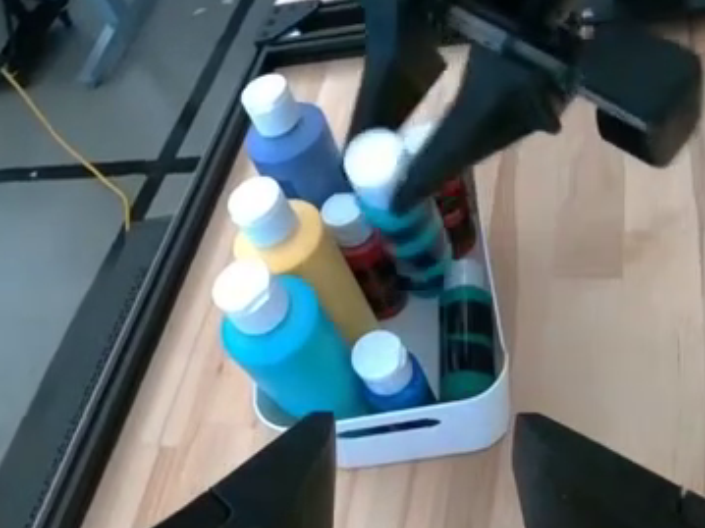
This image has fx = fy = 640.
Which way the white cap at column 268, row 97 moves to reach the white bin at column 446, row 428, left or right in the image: right.
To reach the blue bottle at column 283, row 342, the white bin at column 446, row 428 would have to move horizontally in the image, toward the left.
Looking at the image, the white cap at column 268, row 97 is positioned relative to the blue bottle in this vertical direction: up.
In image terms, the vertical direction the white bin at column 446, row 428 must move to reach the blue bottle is up.
